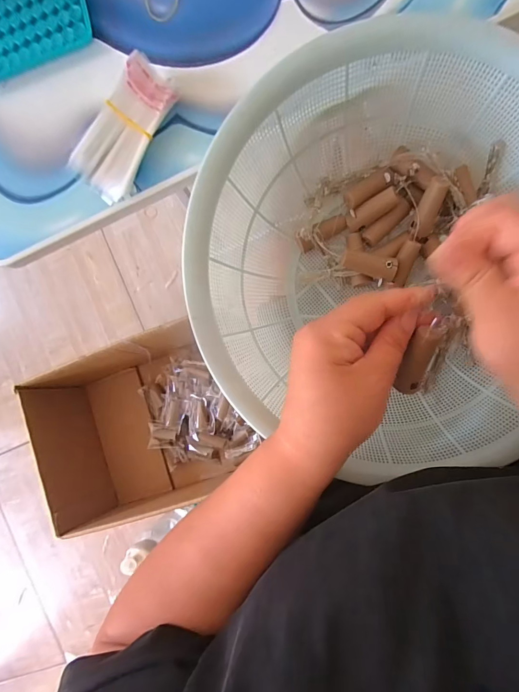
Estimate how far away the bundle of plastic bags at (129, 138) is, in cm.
30.2
